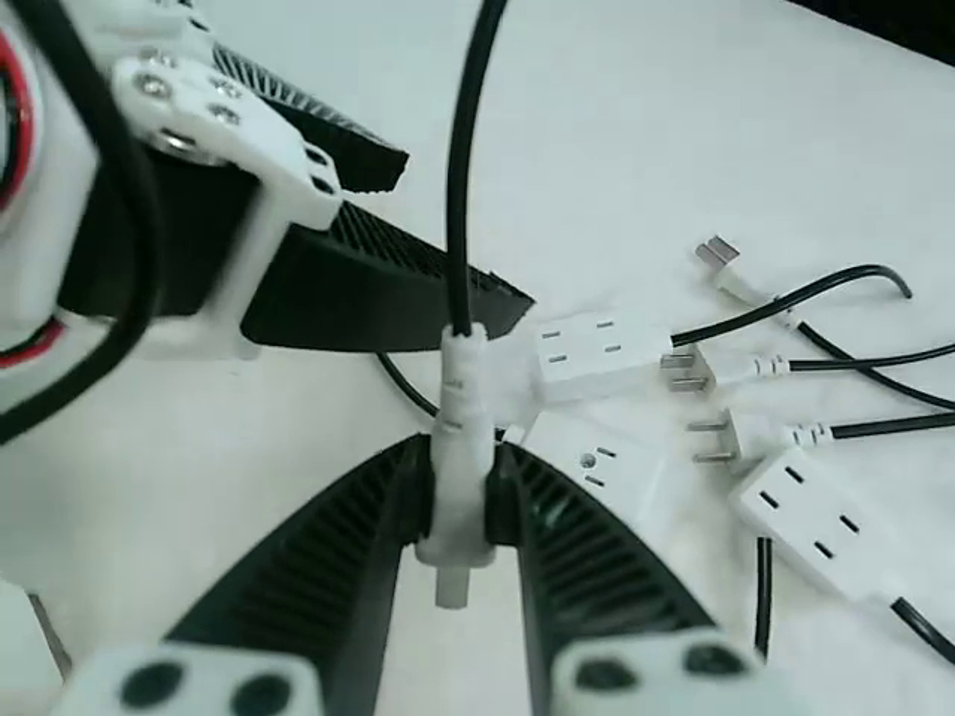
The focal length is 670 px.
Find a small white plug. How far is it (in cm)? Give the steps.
Location: (708, 369)
Edges: (661, 367), (788, 367)
Apparent span = 788 - 661 = 127 px
Actual span ~ 5.1 cm
Distance = focal length * actual span / apparent span = 670 * 5.1 / 127 = 26.9 cm
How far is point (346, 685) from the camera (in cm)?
8.1
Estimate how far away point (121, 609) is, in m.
0.232
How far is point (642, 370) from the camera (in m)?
0.280
